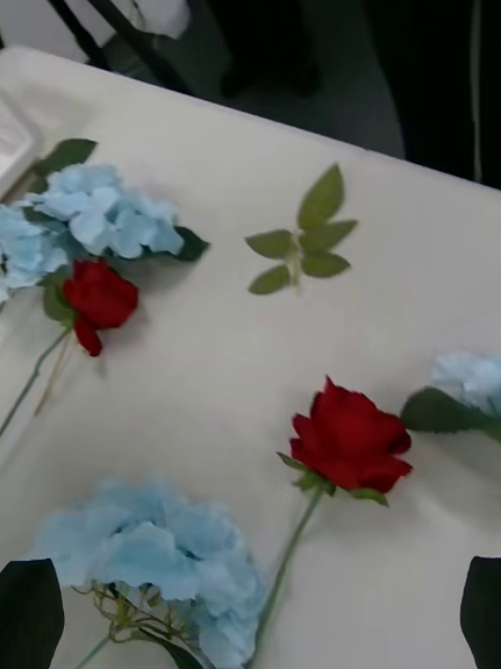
How far into the scene is pixel (59, 463), counting from the camera? Tell me briefly.
The range from the camera to pixel (59, 463) is 45.7 cm.
How far into the scene is pixel (456, 495), counting from the camera? Tell me briefly.
The range from the camera to pixel (456, 495) is 32.0 cm.
How far into the scene is pixel (209, 519), counting from the camera? Tell me briefly.
The range from the camera to pixel (209, 519) is 32.0 cm.
How far into the scene is pixel (329, 576), counting from the camera? Tell me briefly.
The range from the camera to pixel (329, 576) is 32.6 cm.
